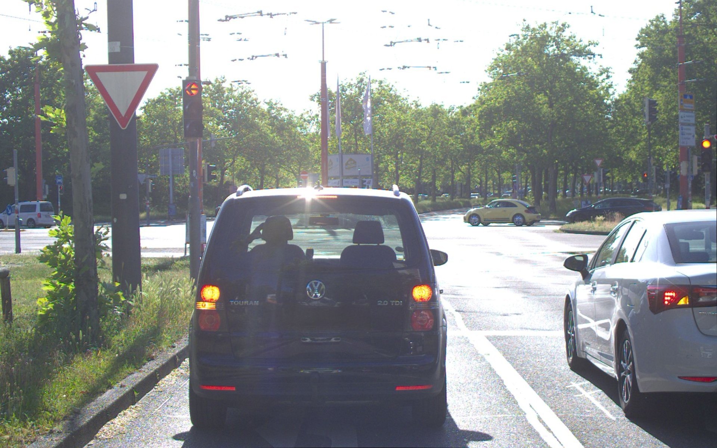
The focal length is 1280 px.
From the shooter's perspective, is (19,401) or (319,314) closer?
(319,314)

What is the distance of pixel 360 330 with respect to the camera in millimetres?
8057

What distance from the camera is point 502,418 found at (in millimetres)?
9223

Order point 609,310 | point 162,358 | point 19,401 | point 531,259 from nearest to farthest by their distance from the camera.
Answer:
1. point 19,401
2. point 609,310
3. point 162,358
4. point 531,259

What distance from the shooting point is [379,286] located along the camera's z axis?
7.98 metres

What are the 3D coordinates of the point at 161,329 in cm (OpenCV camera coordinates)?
(-199, 112, 1315)

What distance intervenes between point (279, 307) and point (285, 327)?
9.8 inches

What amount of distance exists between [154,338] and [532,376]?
3806 mm

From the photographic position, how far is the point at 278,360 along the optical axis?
25.7ft

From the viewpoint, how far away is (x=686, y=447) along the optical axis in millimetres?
8070

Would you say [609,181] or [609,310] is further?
[609,181]

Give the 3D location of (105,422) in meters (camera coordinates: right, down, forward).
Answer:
(-1.62, 1.31, 8.29)

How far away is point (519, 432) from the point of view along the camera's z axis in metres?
8.61

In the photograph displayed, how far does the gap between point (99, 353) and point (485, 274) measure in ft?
59.4

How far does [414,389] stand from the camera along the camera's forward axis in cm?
796

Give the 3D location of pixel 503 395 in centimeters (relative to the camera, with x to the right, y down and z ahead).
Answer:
(118, 140, 1024)

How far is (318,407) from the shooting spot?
822 centimetres

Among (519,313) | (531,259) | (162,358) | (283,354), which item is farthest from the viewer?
(531,259)

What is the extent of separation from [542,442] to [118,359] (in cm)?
429

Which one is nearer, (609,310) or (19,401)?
(19,401)

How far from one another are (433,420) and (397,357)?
711mm

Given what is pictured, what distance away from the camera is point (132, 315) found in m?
12.5

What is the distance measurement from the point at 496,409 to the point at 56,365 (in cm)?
332
